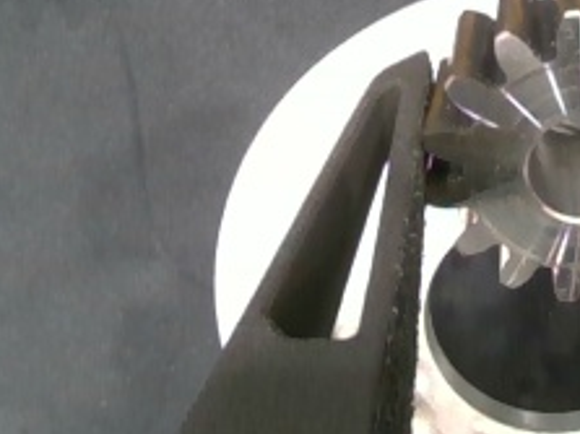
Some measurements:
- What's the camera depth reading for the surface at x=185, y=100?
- 18.1 centimetres.
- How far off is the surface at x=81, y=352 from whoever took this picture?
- 21.1 centimetres.
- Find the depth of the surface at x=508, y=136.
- 10.2 centimetres.
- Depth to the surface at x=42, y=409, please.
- 22.0 centimetres.
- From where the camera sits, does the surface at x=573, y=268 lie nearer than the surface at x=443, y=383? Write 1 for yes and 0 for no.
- 1
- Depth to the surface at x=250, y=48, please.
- 17.2 centimetres.
